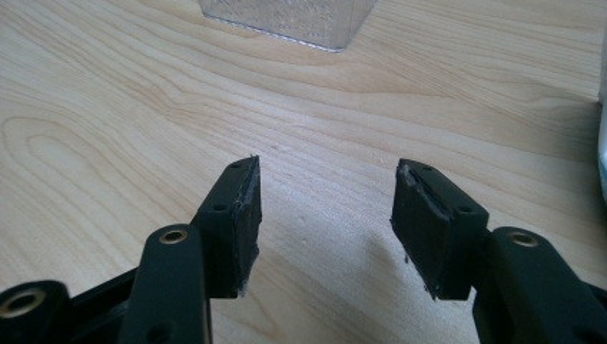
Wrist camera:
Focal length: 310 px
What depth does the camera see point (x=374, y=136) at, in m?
Its depth is about 0.145 m.
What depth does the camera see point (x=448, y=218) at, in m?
Its depth is about 0.071 m.
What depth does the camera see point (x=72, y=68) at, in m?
Its depth is about 0.180 m.
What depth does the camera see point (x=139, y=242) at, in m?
Its depth is about 0.122 m.
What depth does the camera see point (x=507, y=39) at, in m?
Its depth is about 0.180 m.
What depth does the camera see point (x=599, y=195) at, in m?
Its depth is about 0.126 m.
